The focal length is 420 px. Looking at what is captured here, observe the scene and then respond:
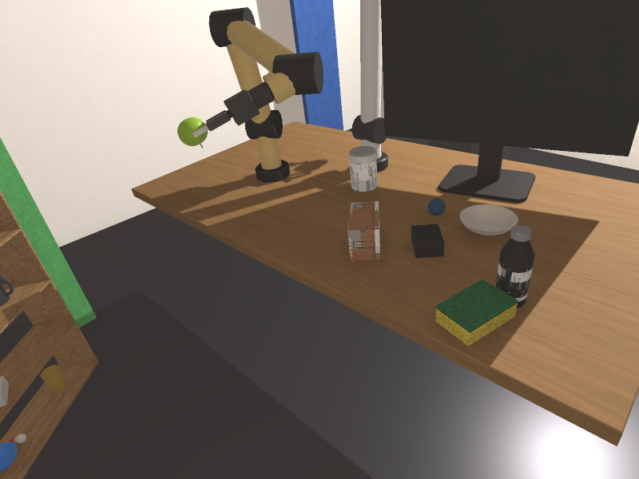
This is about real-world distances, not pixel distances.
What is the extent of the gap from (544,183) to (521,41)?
0.37 metres

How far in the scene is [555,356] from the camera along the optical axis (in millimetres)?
637

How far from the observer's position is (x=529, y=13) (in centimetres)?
88.7

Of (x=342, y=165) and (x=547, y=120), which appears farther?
(x=342, y=165)

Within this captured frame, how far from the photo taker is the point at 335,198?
1158 millimetres

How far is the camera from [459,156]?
4.277ft

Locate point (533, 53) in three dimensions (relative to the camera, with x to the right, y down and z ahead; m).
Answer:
(0.467, -0.406, 0.920)

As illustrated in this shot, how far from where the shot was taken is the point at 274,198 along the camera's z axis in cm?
120.0

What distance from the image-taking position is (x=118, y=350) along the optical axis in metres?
1.90

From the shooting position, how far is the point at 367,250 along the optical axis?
34.76 inches

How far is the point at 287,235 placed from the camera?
3.343ft

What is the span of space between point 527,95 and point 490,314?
22.61 inches

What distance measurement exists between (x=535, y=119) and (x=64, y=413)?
6.201 ft

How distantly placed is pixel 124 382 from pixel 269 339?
2.023 ft

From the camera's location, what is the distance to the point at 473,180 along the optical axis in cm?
113.2

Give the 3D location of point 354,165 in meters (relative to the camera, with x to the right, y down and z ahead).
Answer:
(0.093, -0.199, 1.132)

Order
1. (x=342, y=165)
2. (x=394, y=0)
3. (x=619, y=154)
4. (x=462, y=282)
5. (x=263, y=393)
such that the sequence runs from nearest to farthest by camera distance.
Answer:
(x=462, y=282), (x=619, y=154), (x=394, y=0), (x=342, y=165), (x=263, y=393)

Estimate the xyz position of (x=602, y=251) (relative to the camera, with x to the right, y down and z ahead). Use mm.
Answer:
(561, 25, 834)

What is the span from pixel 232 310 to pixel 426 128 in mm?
1320

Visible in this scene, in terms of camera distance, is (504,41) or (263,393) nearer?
(504,41)

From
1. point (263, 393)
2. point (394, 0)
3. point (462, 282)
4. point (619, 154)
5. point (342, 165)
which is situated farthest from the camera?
point (263, 393)

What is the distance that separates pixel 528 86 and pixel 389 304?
61.0 centimetres
